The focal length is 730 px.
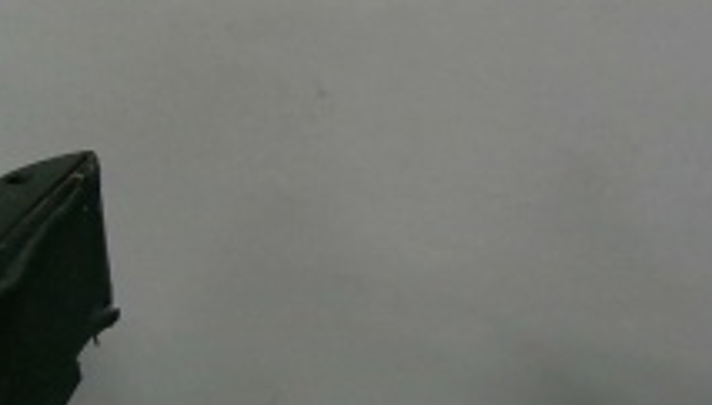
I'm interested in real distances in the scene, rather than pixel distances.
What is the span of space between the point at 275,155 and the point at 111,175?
0.101 ft

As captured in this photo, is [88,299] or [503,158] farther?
[503,158]

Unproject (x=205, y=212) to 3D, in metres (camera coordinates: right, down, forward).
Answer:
(-0.027, 0.002, 0.134)

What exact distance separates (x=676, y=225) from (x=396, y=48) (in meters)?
0.068

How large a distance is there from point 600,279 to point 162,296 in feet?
0.262

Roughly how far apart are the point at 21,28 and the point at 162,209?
0.052 metres

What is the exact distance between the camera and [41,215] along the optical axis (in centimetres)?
7.8

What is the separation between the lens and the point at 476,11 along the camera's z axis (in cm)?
16.5

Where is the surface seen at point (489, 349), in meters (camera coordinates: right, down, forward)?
(0.023, 0.025, 0.129)

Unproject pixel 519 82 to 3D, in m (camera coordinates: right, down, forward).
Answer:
(0.036, -0.026, 0.157)

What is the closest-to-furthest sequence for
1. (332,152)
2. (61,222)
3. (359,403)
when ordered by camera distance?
(61,222) → (359,403) → (332,152)

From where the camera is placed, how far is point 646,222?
0.474 feet

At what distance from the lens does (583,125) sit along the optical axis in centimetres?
15.3

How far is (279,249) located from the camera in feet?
0.435

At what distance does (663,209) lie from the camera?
0.480 feet

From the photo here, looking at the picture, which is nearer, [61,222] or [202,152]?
[61,222]

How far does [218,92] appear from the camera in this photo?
146mm

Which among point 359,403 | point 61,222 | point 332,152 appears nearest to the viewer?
point 61,222

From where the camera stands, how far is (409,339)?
0.128 meters

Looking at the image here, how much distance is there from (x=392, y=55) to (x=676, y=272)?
2.83 inches

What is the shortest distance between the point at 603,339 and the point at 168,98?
9.4 centimetres

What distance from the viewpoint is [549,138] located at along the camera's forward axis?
0.151 metres
